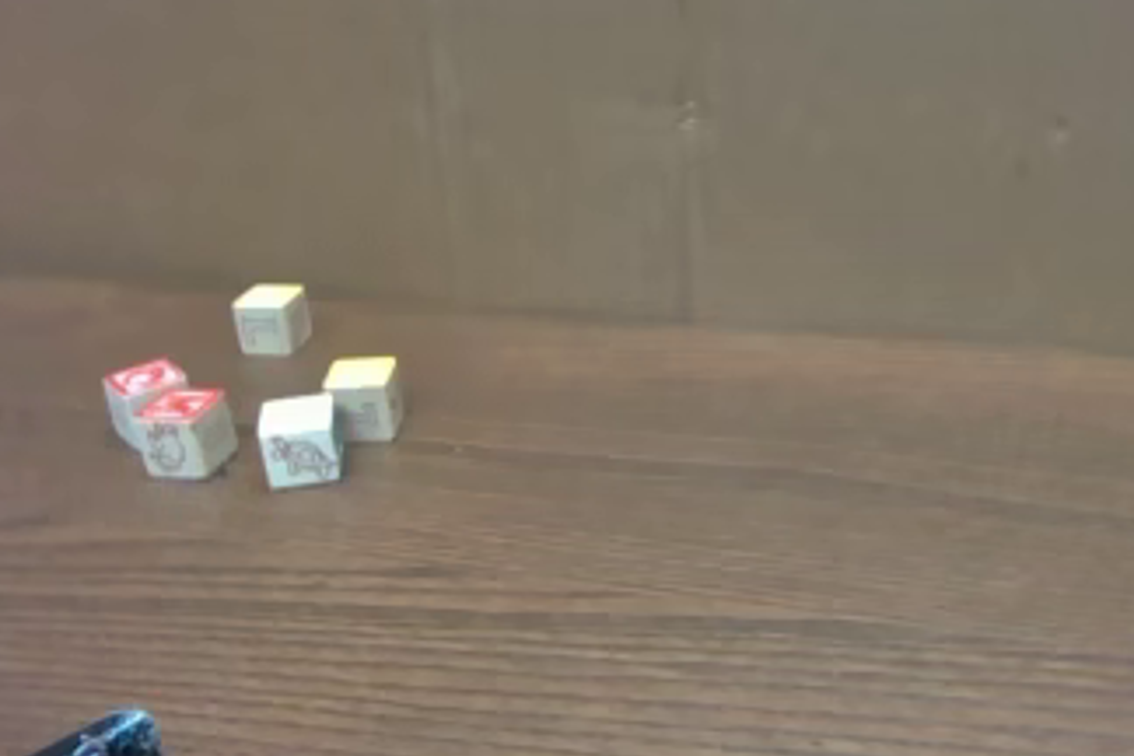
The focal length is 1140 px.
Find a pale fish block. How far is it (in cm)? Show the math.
Position in the image: (187, 425)
Edge pixels: (145, 434), (232, 434)
Size in pixels = 232 - 145 = 87 px
Real size: about 3.6 cm
Depth = focal length * real size / size in pixels = 1140 * 3.6 / 87 = 47.2 cm
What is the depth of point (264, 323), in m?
0.617
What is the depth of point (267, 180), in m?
0.693
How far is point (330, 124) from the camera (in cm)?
66.5
